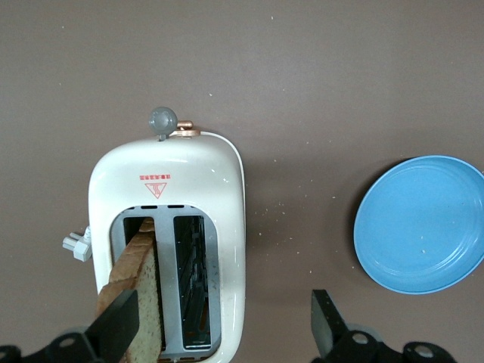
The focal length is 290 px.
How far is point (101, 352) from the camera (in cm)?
11.2
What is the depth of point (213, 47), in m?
0.363
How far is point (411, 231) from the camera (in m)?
0.416
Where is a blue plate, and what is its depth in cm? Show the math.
Position in the image: (423, 224)
Endpoints: (418, 157), (418, 294)
Span in the image = 294 - 157 = 137 px
Real span ≈ 19.7 cm
Depth = focal length · real span / span in the image = 290 · 19.7 / 137 = 41.7 cm
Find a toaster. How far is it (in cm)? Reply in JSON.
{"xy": [167, 181], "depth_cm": 23.1}
